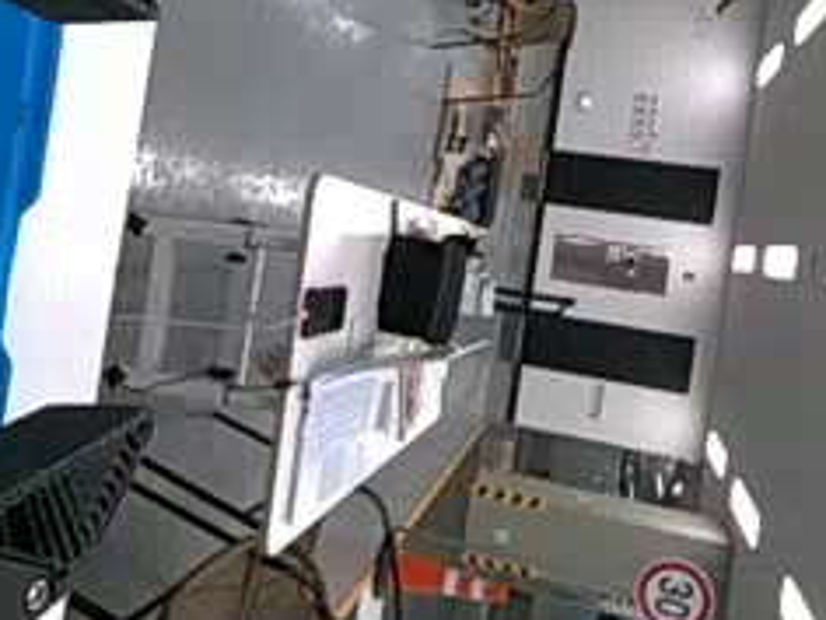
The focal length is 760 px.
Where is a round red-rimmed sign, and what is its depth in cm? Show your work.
Pixel: (673, 586)
Endpoints: (635, 597), (715, 597)
Size in the image = 715 - 635 = 80 px
Actual size ≈ 46.4 cm
Distance = focal length × actual size / size in the image = 760 × 46.4 / 80 = 440.8 cm
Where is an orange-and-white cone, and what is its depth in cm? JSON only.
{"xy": [432, 579], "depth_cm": 450.8}
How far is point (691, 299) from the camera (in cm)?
863.2
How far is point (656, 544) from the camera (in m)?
7.08
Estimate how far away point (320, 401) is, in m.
1.25
